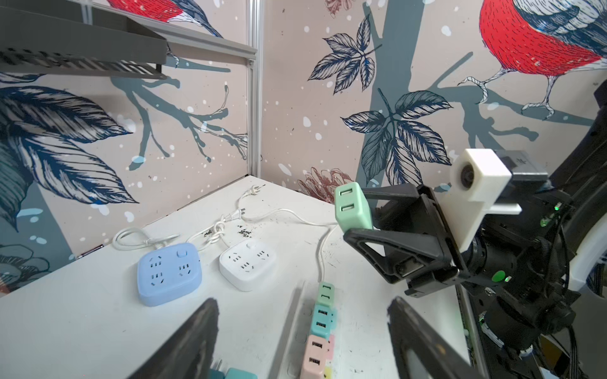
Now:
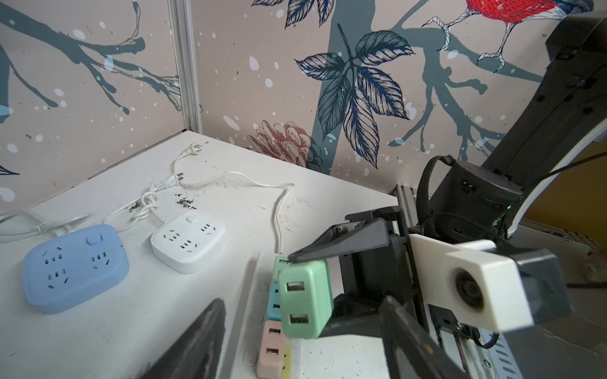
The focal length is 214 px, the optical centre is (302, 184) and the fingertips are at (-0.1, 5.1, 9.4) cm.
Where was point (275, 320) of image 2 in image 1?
[318, 336]
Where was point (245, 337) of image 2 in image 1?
[289, 351]
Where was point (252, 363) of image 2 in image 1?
[296, 374]
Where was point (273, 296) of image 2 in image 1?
[317, 315]
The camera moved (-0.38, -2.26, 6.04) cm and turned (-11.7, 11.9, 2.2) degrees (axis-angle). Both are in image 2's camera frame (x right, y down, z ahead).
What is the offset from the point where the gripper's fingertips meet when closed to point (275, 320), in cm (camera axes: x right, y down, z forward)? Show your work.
Match in image 1: (318, 336)
Lens distortion: small
With the camera's turn undone = (318, 336) rotated by (11.7, -11.9, -2.2) degrees = (278, 278)
Disparity in y = 278 − 320 = -42 px
Pixels from centre = 278 − 184 = 94 px
Depth = (focal length × move down − pixels from centre × move ahead) / disparity = (214 × (-2.26) − 94 × 6.04) / (-42) = (-483.64 − 567.76) / (-42) = -1051.4 / (-42) = 25.0 cm
Right of the camera ≈ -3.1 cm
Down from the camera ≈ 14.9 cm
Offset = (right, down, depth) − fingertips = (-3.1, 14.9, 25.0) − (-0.1, 5.1, 9.4) = (-3.0, 9.8, 15.6) cm
Between the fingers? no
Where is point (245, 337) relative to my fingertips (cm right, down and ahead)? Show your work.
Match in image 1: (289, 351)
Lens distortion: small
With the camera's turn undone = (289, 351) rotated by (11.7, -11.9, -2.2) degrees = (253, 294)
Disparity in y = 294 − 337 = -43 px
Pixels from centre = 294 − 184 = 110 px
Depth = (focal length × move down − pixels from centre × move ahead) / disparity = (214 × (-2.26) − 110 × 6.04) / (-43) = (-483.64 − 664.4) / (-43) = -1148.04 / (-43) = 26.7 cm
Right of the camera ≈ -7.1 cm
Down from the camera ≈ 17.9 cm
Offset = (right, down, depth) − fingertips = (-7.1, 17.9, 26.7) − (-0.1, 5.1, 9.4) = (-7.0, 12.8, 17.3) cm
Between the fingers? no
